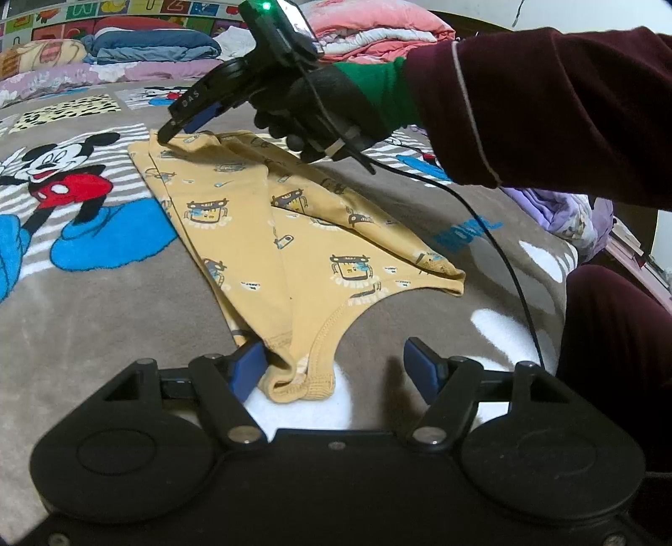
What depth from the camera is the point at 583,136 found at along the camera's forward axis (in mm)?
144

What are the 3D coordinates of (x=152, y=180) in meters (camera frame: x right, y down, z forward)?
(-0.163, -0.078, 0.233)

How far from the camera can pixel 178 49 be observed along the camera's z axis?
90.4 cm

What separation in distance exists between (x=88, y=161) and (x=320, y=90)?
0.269 meters

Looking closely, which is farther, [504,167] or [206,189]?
[206,189]

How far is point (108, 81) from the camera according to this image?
28.76 inches

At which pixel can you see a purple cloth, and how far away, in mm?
[563, 209], 454 mm

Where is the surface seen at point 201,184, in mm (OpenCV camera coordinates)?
(-113, -71, 237)

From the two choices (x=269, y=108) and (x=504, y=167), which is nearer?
(x=504, y=167)

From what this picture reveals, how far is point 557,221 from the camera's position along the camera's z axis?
0.463m

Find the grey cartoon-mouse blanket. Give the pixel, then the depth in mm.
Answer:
[84,294], 134 mm

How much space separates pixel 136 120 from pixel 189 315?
0.447 m

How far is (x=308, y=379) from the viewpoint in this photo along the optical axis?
0.469ft

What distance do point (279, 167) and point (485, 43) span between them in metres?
0.229

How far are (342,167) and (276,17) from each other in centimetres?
23.1

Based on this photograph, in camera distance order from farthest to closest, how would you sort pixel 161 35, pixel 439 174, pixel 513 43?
pixel 161 35, pixel 439 174, pixel 513 43

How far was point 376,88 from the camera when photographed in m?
0.227

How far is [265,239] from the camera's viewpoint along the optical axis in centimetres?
20.5

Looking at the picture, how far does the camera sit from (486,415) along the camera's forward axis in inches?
6.07
